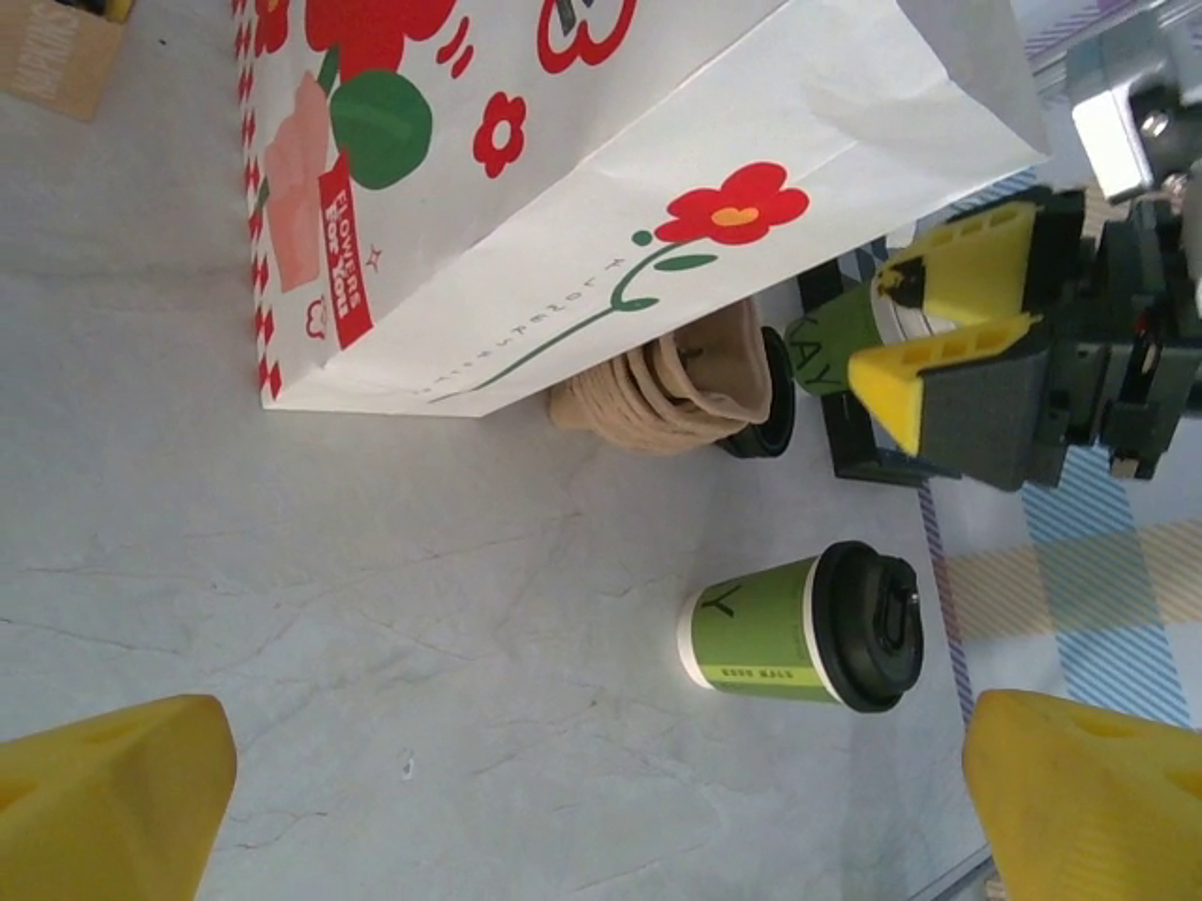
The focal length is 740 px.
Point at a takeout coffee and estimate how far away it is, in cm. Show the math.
Location: (799, 631)
Endpoints: (690, 601), (922, 636)
Apparent size = √((922 − 690)² + (636 − 601)²) = 235 px
Real size ≈ 12.9 cm
Depth = focal length × real size / apparent size = 740 × 12.9 / 235 = 40.6 cm
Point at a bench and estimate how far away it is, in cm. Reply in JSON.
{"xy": [337, 620], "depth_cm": 30.4}
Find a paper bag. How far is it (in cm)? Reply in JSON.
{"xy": [564, 169], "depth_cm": 17.3}
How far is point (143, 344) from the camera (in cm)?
27.8
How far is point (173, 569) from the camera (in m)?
0.267
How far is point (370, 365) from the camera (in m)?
0.273
